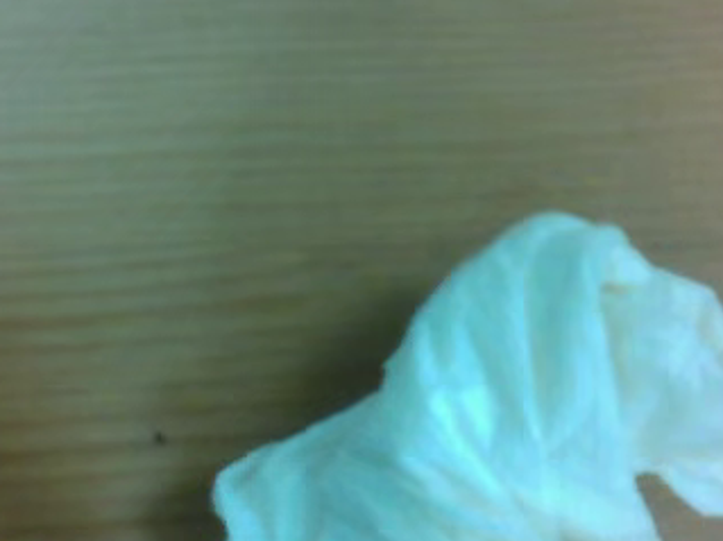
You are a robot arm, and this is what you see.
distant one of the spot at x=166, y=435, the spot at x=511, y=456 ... The spot at x=166, y=435.
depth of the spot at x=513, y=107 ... 15.1 cm.
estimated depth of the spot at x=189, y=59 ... 14.4 cm.
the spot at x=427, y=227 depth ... 15.1 cm.
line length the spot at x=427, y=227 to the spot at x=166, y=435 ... 3.7 cm.
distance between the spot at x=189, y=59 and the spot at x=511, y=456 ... 5.4 cm.
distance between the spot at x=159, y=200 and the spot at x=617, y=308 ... 4.9 cm.
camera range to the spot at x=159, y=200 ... 14.5 cm.
